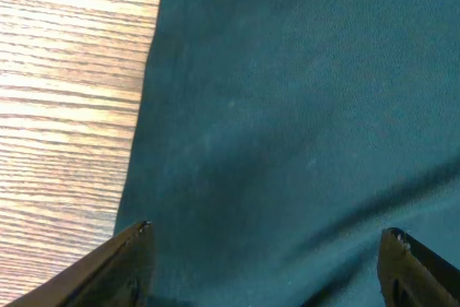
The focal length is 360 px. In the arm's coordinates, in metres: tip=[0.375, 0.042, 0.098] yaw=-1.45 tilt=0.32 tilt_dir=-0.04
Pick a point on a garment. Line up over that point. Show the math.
Garment: pixel (381, 87)
Spot straight below the gripper: (258, 149)
Offset right in the picture: about 0.069 m
Offset up in the picture: about 0.035 m
Picture right, in the arm's axes = (cos(yaw), sin(yaw)) = (cos(-1.45), sin(-1.45)) = (0.121, -0.993)
Picture up, in the arm's axes = (-sin(yaw), cos(yaw)) = (0.993, 0.121)
Move = offset right * picture right + offset up * picture up = 0.069 * (0.121, -0.993) + 0.035 * (0.993, 0.121) = (0.043, -0.064) m
Goal = tip + move = (0.375, 0.042) + (0.043, -0.064) = (0.418, -0.022) m
Distance to move = sqrt(0.043^2 + (-0.064)^2) = 0.077 m
Lined up already (within 0.02 m)? 0.077 >= 0.02, so no
